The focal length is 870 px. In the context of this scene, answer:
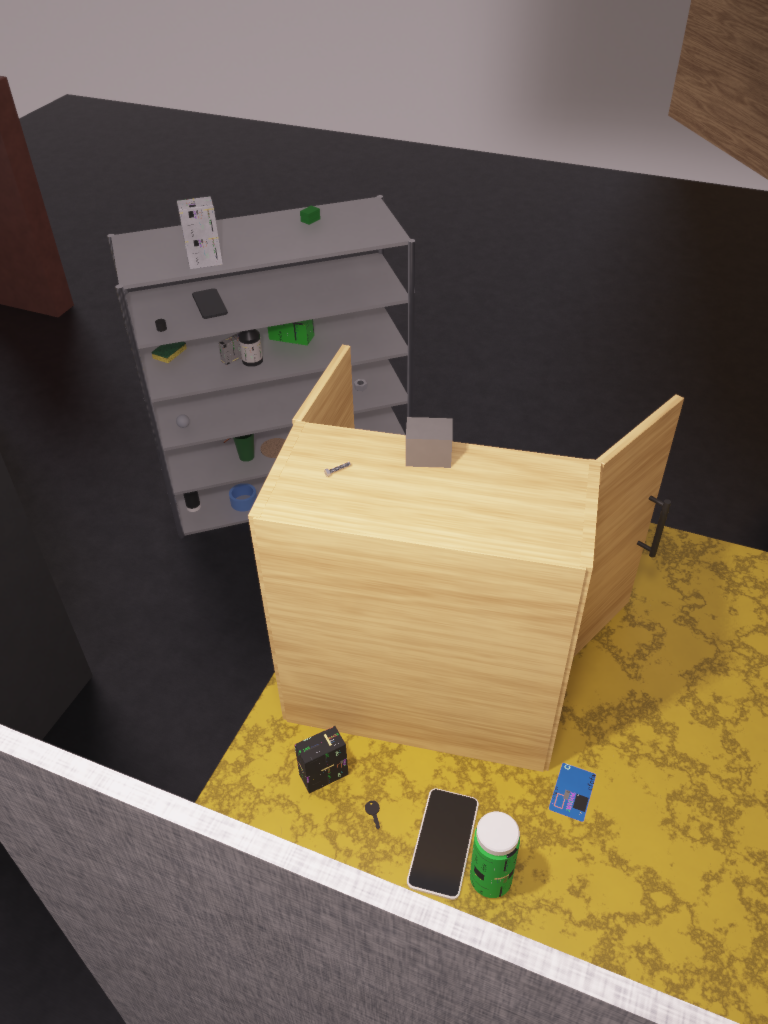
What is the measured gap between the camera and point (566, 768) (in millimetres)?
1366

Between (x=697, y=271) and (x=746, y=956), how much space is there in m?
3.709

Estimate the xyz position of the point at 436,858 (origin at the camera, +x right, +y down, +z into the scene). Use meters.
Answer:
(0.076, 0.503, 1.257)

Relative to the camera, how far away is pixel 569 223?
4.647 meters

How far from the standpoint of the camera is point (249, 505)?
119.14 inches

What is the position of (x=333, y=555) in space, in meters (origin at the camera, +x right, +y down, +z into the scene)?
(-0.066, 0.057, 1.128)

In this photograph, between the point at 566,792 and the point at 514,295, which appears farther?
the point at 514,295

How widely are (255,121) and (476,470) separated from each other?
540.8 cm

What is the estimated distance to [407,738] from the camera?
4.551ft

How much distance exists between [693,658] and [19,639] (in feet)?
5.290

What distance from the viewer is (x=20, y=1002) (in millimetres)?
1913

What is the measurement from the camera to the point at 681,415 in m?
3.411

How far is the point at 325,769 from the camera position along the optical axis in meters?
1.320

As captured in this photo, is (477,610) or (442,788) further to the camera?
(442,788)

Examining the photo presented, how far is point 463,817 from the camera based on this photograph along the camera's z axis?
51.25 inches

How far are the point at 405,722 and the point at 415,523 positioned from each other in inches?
15.90

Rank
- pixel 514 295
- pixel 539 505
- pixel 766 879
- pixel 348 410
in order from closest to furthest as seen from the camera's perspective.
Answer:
pixel 539 505 → pixel 766 879 → pixel 348 410 → pixel 514 295
